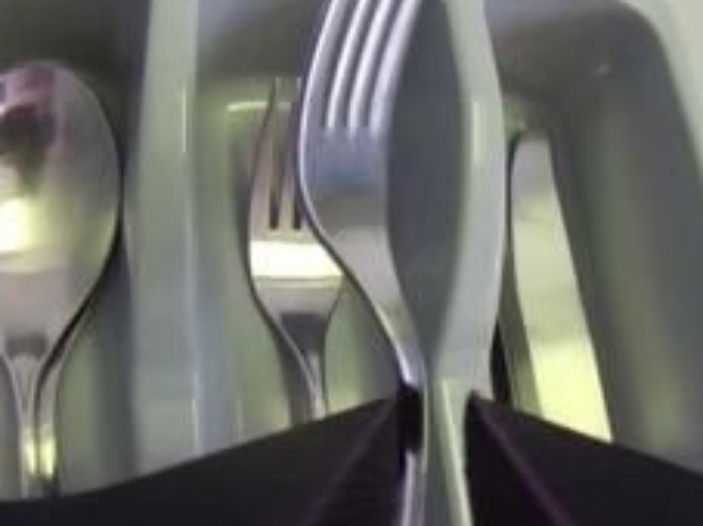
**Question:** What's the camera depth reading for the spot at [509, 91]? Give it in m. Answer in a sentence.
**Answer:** I'd say 0.198m.

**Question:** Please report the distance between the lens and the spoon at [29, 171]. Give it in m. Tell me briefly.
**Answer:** 0.142m or so.

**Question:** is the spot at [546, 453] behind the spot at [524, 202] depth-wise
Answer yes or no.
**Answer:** No

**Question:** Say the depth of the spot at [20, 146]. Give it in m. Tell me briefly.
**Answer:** 0.141m from the camera.

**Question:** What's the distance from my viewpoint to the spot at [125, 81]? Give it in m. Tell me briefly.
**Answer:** Depth: 0.151m.

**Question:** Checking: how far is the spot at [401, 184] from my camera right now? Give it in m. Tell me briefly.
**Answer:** Close to 0.163m.

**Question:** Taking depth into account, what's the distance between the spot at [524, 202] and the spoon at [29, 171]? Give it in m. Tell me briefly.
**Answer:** Straight line: 0.134m.

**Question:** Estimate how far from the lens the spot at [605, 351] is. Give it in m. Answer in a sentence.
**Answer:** It's 0.186m away.

